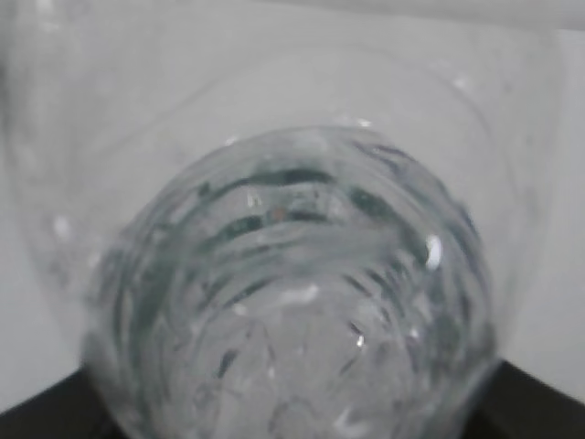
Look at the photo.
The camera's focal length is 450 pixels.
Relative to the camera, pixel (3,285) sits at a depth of 23.2 centimeters.
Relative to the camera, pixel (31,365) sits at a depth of 20.3 centimeters.
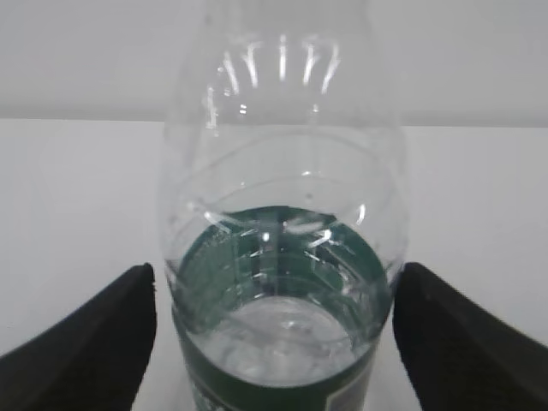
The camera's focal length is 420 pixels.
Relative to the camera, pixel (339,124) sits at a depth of 37.0 centimeters.
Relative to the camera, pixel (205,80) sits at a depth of 35.7 centimeters.
